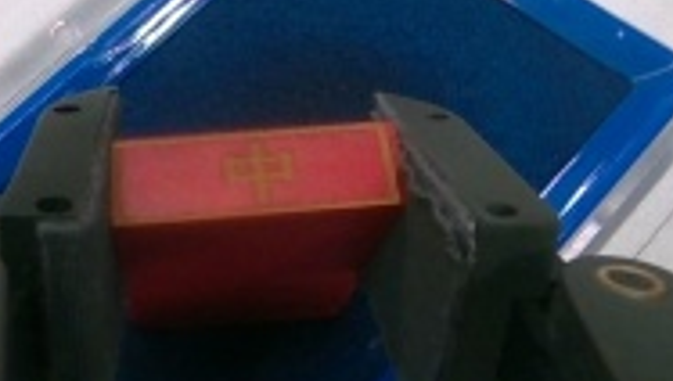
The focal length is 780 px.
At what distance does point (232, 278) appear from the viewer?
4.24 inches

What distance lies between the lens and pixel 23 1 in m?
0.157

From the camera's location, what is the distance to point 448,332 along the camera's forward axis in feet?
0.292

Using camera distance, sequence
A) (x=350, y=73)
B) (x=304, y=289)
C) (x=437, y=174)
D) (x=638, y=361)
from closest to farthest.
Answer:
(x=638, y=361), (x=437, y=174), (x=304, y=289), (x=350, y=73)

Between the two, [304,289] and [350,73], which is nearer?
[304,289]

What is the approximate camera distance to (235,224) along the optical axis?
9.5cm

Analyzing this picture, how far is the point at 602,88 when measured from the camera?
0.142 meters

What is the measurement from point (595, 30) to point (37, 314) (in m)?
0.109

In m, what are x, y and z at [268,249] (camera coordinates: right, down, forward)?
(-0.009, 0.008, 0.101)

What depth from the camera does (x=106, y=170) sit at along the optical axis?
0.092 metres

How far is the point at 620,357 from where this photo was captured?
2.82 inches

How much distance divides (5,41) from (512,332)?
4.60 inches

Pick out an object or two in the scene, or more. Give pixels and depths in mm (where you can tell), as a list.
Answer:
- small red block (246, 221): 95 mm
- open clear case (527, 73)

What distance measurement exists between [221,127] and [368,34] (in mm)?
32

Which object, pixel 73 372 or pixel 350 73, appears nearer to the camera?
pixel 73 372

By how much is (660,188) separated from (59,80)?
0.108m

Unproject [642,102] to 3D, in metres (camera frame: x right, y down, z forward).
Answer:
(0.049, -0.014, 0.141)

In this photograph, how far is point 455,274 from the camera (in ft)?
0.286
